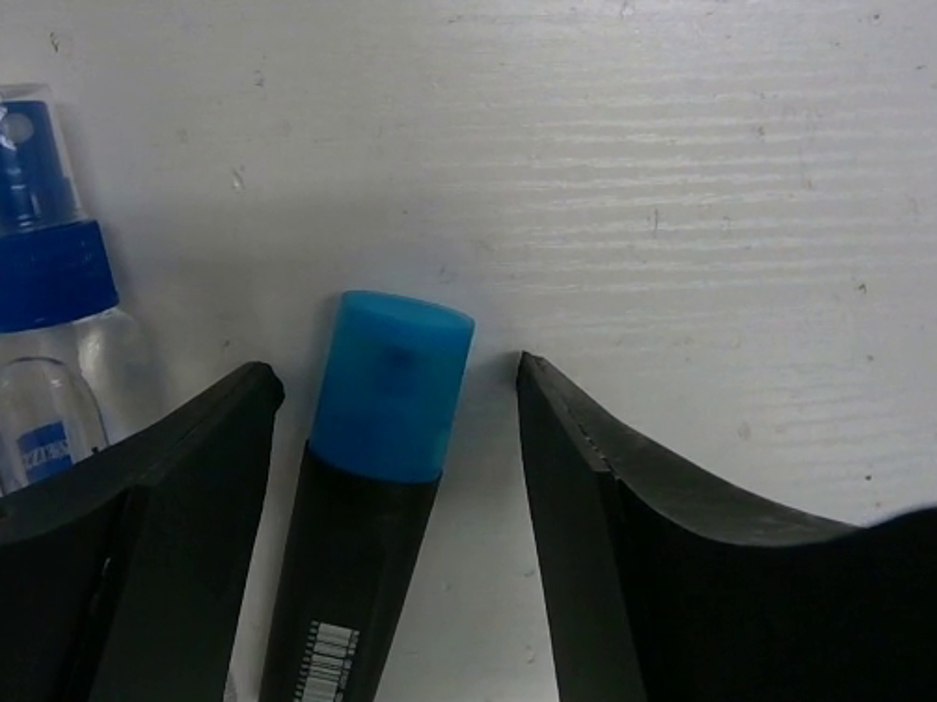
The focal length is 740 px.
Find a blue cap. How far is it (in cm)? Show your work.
Pixel: (399, 349)
Edges: (371, 478), (411, 298)
Size in the image = √((411 - 371)² + (478 - 298)²) = 184 px
Real size ≈ 3.4 cm
Distance from the camera = focal length · real size / size in the image = 740 · 3.4 / 184 = 13.7 cm
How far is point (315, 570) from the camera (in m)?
0.14
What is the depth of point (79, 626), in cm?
6.6
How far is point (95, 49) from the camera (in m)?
0.14
